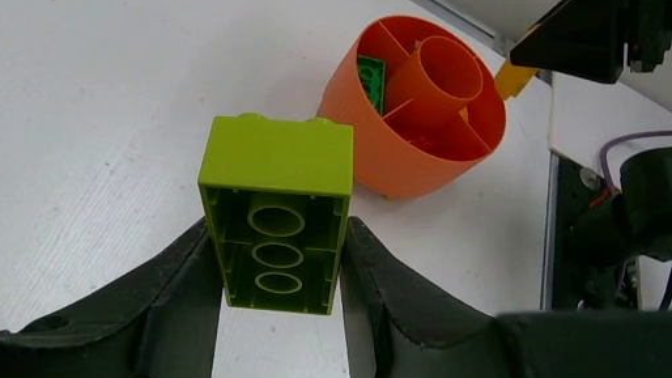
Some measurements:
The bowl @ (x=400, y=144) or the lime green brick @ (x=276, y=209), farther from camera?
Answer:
The bowl
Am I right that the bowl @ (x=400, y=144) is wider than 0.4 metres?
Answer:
No
